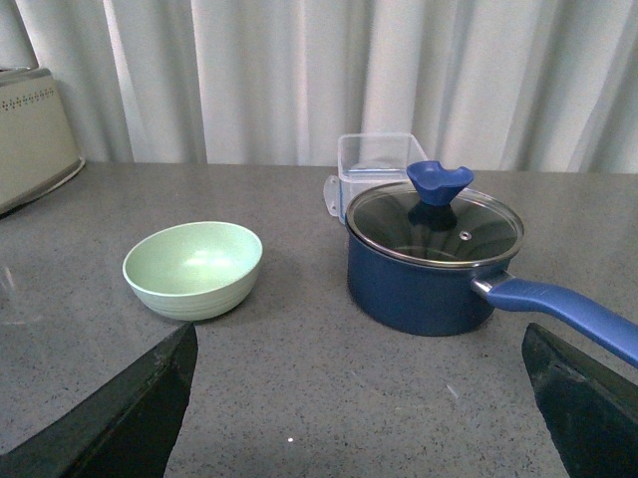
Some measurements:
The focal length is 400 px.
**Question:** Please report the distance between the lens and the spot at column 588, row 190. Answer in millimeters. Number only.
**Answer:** 673

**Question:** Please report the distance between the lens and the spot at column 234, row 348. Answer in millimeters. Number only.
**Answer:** 364

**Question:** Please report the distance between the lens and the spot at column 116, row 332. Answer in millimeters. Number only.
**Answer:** 381

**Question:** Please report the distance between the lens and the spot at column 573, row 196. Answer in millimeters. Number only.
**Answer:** 655

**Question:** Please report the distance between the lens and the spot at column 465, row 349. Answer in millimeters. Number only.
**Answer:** 362

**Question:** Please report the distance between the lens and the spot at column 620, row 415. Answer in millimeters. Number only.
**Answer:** 71

